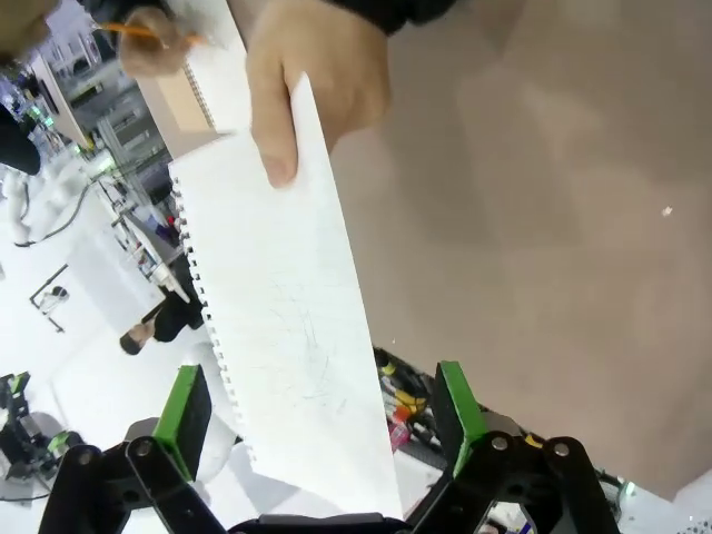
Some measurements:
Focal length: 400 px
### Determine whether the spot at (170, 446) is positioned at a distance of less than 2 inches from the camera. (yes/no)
no

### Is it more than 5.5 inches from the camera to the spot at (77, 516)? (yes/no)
no

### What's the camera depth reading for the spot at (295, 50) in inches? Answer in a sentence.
Looking through the camera, the spot at (295, 50) is about 6.0 inches away.

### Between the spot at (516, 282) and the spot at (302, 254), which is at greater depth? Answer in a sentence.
Seen from the camera, of the spot at (516, 282) and the spot at (302, 254) the further one is the spot at (516, 282).

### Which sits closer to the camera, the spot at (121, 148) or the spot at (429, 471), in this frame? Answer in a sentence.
Of the spot at (121, 148) and the spot at (429, 471), the one in front from the camera's view is the spot at (429, 471).

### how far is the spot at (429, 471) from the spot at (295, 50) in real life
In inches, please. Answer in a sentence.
The vector from the spot at (295, 50) to the spot at (429, 471) has a length of 53.6 inches.

